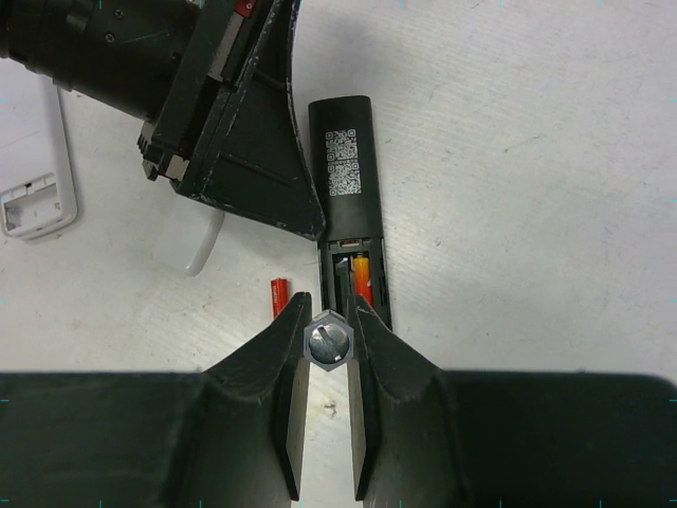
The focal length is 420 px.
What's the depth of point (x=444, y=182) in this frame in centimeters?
Point (x=444, y=182) sits about 25.0 centimeters away.
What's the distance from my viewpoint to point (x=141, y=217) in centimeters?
About 28.7 centimeters.
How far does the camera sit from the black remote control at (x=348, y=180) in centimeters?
The black remote control at (x=348, y=180) sits about 24.7 centimeters away.
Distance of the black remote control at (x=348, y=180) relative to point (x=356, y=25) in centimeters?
Just about 11.3 centimeters.
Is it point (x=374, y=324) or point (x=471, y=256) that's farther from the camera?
Point (x=471, y=256) is the more distant one.
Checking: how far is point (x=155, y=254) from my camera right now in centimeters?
Depth: 27.9 centimeters.
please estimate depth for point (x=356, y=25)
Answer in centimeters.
27.7 centimeters, roughly.
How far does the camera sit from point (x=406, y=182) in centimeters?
The camera is 25.5 centimeters from point (x=406, y=182).
